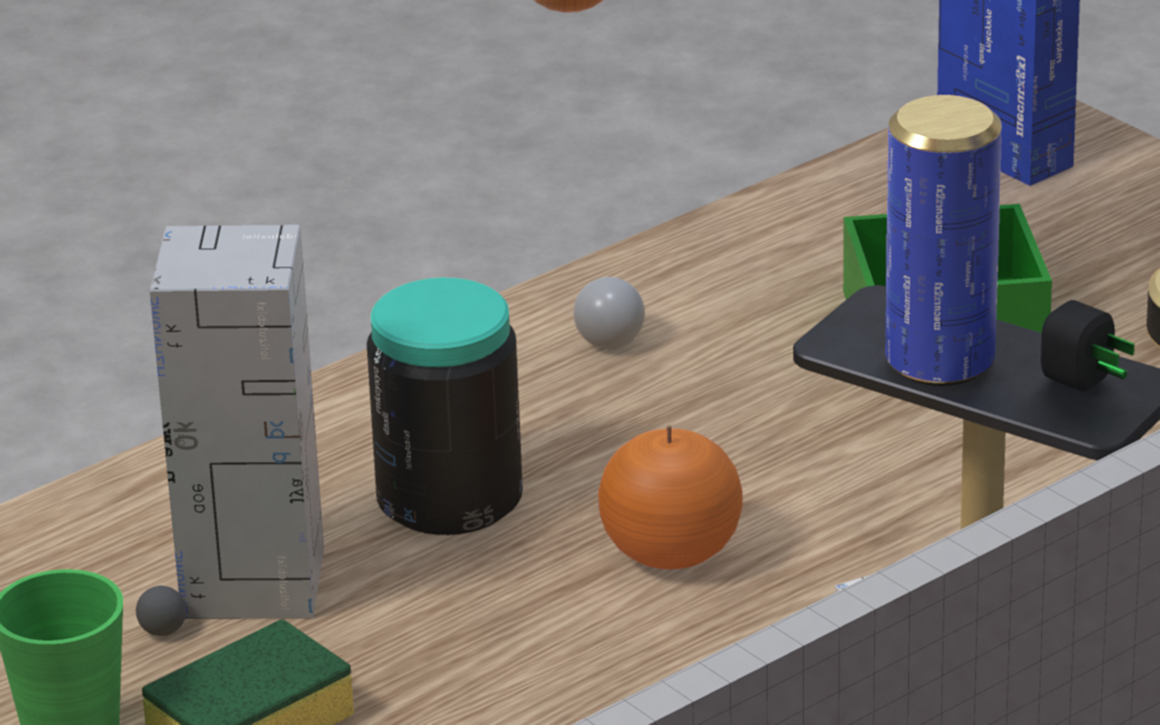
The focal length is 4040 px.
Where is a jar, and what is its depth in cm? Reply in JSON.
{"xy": [444, 406], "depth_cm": 219.2}
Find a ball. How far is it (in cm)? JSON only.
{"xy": [609, 313], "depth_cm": 238.3}
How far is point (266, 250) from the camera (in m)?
2.10
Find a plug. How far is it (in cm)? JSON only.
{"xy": [1081, 346], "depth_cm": 191.9}
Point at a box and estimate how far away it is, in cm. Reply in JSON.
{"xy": [238, 420], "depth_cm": 211.1}
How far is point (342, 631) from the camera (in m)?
2.16
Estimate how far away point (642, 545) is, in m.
2.17
